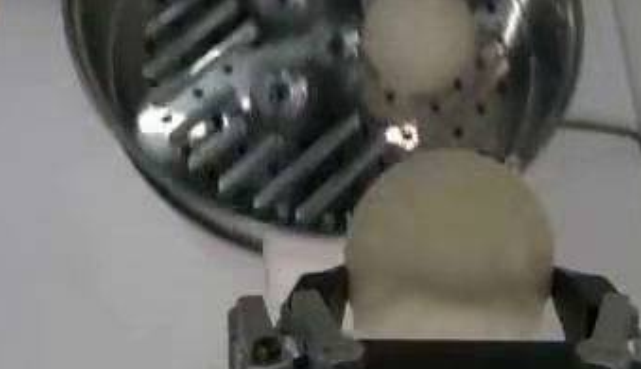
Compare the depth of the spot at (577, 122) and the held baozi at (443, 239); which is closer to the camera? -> held baozi at (443, 239)
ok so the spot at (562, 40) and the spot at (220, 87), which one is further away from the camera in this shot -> spot at (220, 87)
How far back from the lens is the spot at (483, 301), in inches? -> 8.5
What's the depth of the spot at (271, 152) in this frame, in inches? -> 15.6
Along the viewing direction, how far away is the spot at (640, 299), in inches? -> 20.2
